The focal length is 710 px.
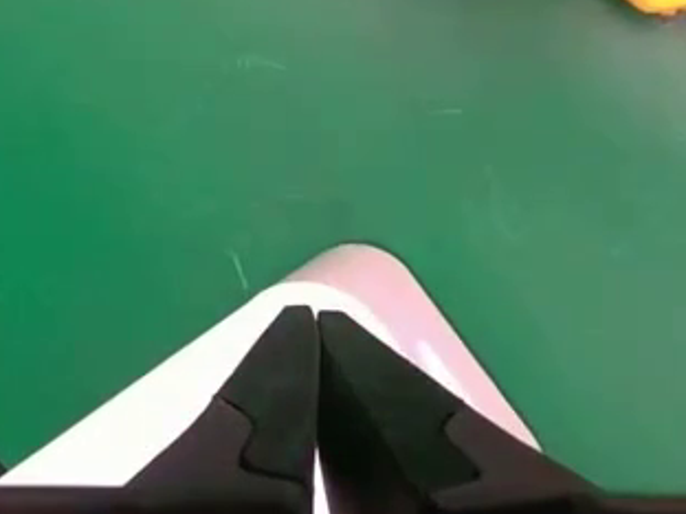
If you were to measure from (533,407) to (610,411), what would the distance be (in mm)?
25

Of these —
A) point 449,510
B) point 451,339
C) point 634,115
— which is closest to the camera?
point 449,510

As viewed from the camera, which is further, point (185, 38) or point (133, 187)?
point (133, 187)

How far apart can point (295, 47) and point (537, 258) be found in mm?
114

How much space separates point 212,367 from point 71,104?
5.18 inches

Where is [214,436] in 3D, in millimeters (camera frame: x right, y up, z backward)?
(-12, -17, -66)

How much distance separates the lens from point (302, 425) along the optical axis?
0.230 ft

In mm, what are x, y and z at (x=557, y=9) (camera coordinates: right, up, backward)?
(68, 80, -235)

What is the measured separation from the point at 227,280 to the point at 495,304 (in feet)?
0.341

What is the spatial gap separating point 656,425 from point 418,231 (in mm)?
104

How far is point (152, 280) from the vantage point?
298 mm

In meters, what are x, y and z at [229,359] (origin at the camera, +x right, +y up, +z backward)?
(-0.038, -0.033, -0.233)

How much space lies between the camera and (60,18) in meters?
0.276

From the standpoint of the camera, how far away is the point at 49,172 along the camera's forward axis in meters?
0.296

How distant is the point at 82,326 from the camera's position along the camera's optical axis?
0.313 m

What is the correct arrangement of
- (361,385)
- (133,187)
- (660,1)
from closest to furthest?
(361,385) < (660,1) < (133,187)

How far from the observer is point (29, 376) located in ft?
1.076

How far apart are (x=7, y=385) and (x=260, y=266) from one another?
0.150 m

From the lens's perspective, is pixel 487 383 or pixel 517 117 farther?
pixel 487 383

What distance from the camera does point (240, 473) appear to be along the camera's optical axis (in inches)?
2.37

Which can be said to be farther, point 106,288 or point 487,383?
point 106,288

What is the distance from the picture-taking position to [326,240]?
10.82 inches

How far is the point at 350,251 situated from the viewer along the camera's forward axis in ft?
0.869
